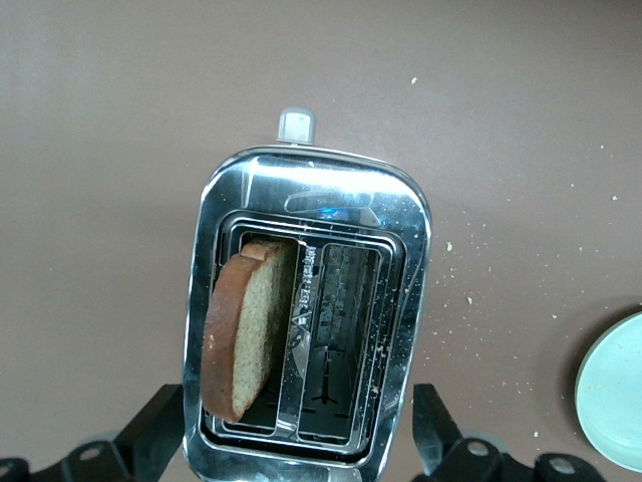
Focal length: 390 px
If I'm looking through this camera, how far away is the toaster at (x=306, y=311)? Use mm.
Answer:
It's roughly 248 millimeters from the lens.
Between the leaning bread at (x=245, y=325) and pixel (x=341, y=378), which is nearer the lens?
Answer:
Pretty sure it's the leaning bread at (x=245, y=325).
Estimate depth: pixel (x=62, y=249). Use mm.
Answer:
434 millimeters from the camera.
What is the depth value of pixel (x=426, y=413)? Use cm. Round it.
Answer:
I'd estimate 13 centimeters.
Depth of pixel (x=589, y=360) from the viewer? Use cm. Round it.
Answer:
It's about 42 centimeters away.
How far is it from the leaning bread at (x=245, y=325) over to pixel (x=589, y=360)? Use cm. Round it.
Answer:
About 40 centimeters, straight-line.
